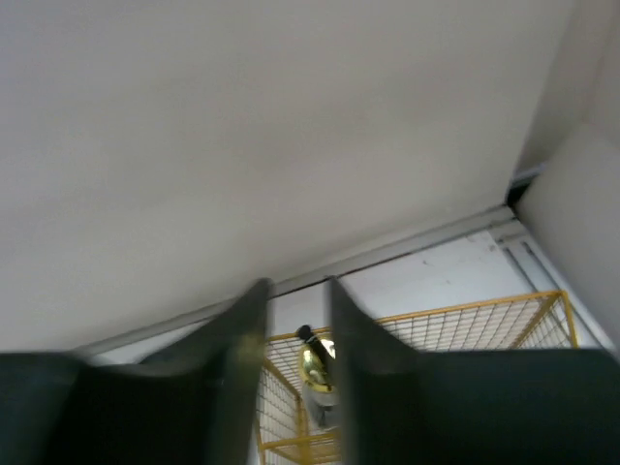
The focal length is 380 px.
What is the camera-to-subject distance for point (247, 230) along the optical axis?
501 mm

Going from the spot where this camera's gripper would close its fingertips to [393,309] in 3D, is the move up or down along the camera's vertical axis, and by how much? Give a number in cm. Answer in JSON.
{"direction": "down", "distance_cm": 8.8}

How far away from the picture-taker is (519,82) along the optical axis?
43.2 centimetres

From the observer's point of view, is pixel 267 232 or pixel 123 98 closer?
pixel 123 98

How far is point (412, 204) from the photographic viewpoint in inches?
22.07

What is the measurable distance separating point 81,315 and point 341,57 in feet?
1.634

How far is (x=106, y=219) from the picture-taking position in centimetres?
42.2

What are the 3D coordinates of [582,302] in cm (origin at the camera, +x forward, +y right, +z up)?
(53.7, 38.4, -9.6)

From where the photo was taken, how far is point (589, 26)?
0.398m

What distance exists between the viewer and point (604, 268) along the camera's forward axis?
1.650ft

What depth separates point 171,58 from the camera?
0.309 m

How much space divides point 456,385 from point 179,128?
14.67 inches

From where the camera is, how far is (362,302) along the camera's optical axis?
22.40 inches

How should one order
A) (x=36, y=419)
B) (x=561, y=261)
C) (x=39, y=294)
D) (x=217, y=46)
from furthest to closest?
(x=561, y=261) > (x=39, y=294) > (x=217, y=46) > (x=36, y=419)

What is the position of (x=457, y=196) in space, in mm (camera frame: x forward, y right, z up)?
(575, 219, 59)

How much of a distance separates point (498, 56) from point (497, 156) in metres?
0.165

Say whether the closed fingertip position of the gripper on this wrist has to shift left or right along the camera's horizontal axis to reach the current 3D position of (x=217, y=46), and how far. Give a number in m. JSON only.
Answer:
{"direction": "left", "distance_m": 0.072}

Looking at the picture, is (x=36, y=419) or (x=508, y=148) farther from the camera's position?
(x=508, y=148)

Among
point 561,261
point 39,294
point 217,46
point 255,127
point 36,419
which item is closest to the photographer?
point 36,419

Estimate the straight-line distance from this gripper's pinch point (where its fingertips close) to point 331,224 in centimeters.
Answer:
39.6

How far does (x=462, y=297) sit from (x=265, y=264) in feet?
0.948

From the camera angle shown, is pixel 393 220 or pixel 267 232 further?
pixel 393 220

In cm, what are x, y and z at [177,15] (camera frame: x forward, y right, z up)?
(28.7, -10.2, 16.6)

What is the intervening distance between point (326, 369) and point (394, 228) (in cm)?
40.2

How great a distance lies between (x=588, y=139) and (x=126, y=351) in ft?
2.408

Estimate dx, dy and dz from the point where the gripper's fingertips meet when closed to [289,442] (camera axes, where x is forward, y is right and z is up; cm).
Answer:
(16.1, -1.3, -14.9)

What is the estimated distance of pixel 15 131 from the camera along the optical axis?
0.321 metres
